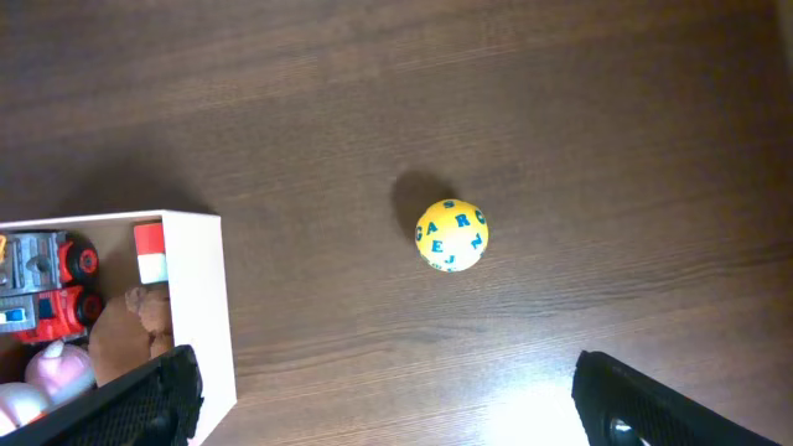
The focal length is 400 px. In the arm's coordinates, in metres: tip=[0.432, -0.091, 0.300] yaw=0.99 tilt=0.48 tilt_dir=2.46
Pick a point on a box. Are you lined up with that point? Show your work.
Box: pixel (193, 237)
Spot straight below the gripper: (378, 273)
Offset right in the image ~ -0.157 m
Offset up in the image ~ 0.035 m
Image right, in the arm's axes = (cos(yaw), sin(yaw)) = (cos(0.99), sin(0.99)) = (0.549, 0.836)
Image up, in the arm's axes = (-sin(yaw), cos(yaw)) = (-0.836, 0.549)
Move = offset right * image right + offset up * image up = -0.157 * (0.549, 0.836) + 0.035 * (-0.836, 0.549) = (-0.115, -0.112) m
Goal = tip + move = (0.432, -0.091) + (-0.115, -0.112) = (0.317, -0.203) m
Distance to move = sqrt((-0.115)**2 + (-0.112)**2) = 0.161 m
Lined up (within 0.02 m)? 0.161 >= 0.02, so no
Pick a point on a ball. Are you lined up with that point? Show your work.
Ball: pixel (452, 234)
Spot straight below the gripper: (378, 273)
Offset right in the image ~ 0.061 m
Offset up in the image ~ 0.038 m
Image right, in the arm's axes = (cos(yaw), sin(yaw)) = (cos(0.99), sin(0.99)) = (0.549, 0.836)
Image up, in the arm's axes = (-sin(yaw), cos(yaw)) = (-0.836, 0.549)
Move = offset right * image right + offset up * image up = 0.061 * (0.549, 0.836) + 0.038 * (-0.836, 0.549) = (0.002, 0.072) m
Goal = tip + move = (0.432, -0.091) + (0.002, 0.072) = (0.434, -0.019) m
Distance to move = sqrt(0.002**2 + 0.072**2) = 0.072 m
Lined up (within 0.02 m)? 0.072 >= 0.02, so no
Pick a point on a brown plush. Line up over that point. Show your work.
Brown plush: pixel (130, 338)
Spot straight below the gripper: (378, 273)
Offset right in the image ~ -0.201 m
Offset up in the image ~ -0.048 m
Image right, in the arm's axes = (cos(yaw), sin(yaw)) = (cos(0.99), sin(0.99)) = (0.549, 0.836)
Image up, in the arm's axes = (-sin(yaw), cos(yaw)) = (-0.836, 0.549)
Move = offset right * image right + offset up * image up = -0.201 * (0.549, 0.836) + (-0.048) * (-0.836, 0.549) = (-0.070, -0.194) m
Goal = tip + move = (0.432, -0.091) + (-0.070, -0.194) = (0.362, -0.285) m
Distance to move = sqrt((-0.070)**2 + (-0.194)**2) = 0.206 m
Lined up already (within 0.02 m)? 0.206 >= 0.02, so no
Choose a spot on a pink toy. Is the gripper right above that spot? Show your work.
Pink toy: pixel (58, 372)
Spot straight below the gripper: (378, 273)
Offset right in the image ~ -0.275 m
Offset up in the image ~ -0.081 m
Image right, in the arm's axes = (cos(yaw), sin(yaw)) = (cos(0.99), sin(0.99)) = (0.549, 0.836)
Image up, in the arm's axes = (-sin(yaw), cos(yaw)) = (-0.836, 0.549)
Move = offset right * image right + offset up * image up = -0.275 * (0.549, 0.836) + (-0.081) * (-0.836, 0.549) = (-0.083, -0.274) m
Goal = tip + move = (0.432, -0.091) + (-0.083, -0.274) = (0.349, -0.365) m
Distance to move = sqrt((-0.083)**2 + (-0.274)**2) = 0.286 m
Lined up (within 0.02 m)? 0.286 >= 0.02, so no
